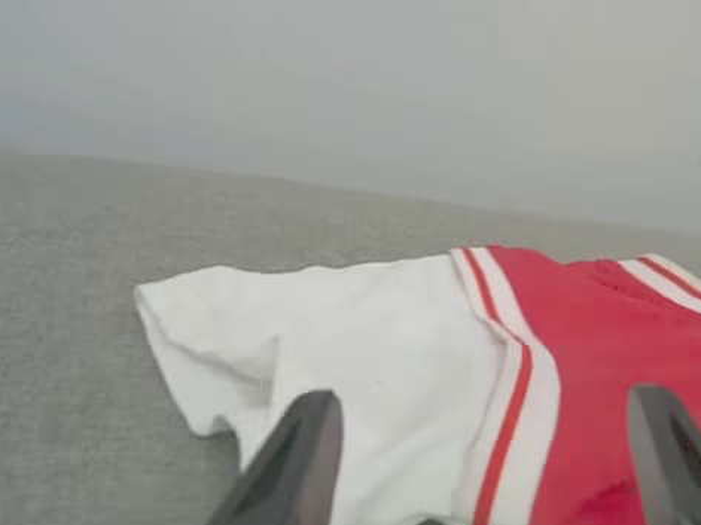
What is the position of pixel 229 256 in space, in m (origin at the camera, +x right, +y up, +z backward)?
(-0.044, 0.002, -0.291)

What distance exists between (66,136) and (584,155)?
344mm

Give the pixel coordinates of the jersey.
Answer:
[616,371]

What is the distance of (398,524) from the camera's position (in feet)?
0.620

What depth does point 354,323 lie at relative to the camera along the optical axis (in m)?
0.239

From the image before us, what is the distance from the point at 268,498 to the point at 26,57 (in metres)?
0.431

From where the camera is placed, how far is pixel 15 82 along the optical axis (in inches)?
18.26

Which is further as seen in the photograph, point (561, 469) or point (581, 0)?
point (581, 0)

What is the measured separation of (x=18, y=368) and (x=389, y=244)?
14.1 centimetres

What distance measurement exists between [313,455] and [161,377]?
15.4 centimetres

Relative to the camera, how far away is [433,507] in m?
0.185

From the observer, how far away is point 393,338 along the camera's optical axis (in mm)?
232

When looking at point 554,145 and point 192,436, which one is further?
point 554,145

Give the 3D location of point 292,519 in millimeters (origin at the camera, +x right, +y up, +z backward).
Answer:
(-6, -28, -83)

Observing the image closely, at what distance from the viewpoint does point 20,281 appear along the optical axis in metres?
0.266

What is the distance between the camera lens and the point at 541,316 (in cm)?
26.4

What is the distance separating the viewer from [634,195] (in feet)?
1.839

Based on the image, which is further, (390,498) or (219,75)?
(219,75)
